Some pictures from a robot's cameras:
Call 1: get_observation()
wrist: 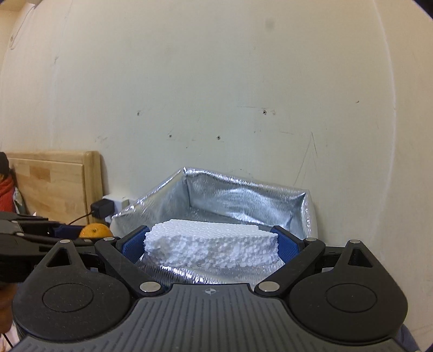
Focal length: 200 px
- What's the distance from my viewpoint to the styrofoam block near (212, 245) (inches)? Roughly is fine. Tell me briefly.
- Close to 4 in.
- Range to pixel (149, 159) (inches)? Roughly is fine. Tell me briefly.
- Roughly 21 in.
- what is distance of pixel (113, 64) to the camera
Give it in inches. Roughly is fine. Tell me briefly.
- Maybe 20 in.
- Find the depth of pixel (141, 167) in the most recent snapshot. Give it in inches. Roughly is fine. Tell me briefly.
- I'd say 21 in.
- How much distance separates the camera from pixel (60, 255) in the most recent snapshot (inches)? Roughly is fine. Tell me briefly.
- Close to 3 in.
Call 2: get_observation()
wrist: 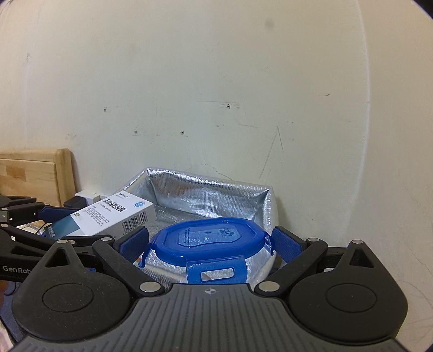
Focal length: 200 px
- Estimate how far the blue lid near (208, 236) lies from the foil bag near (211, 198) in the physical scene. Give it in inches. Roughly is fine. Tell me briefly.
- My estimate is 12 in.
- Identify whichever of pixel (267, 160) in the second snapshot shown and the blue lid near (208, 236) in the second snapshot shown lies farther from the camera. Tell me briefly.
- Pixel (267, 160) in the second snapshot shown is further.
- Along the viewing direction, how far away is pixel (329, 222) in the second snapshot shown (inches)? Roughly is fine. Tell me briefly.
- I'd estimate 17 in.
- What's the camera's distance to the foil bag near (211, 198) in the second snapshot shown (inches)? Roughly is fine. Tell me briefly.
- 17 in or so.
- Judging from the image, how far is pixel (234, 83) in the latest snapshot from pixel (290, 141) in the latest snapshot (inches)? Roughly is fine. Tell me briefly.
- My estimate is 7 in.
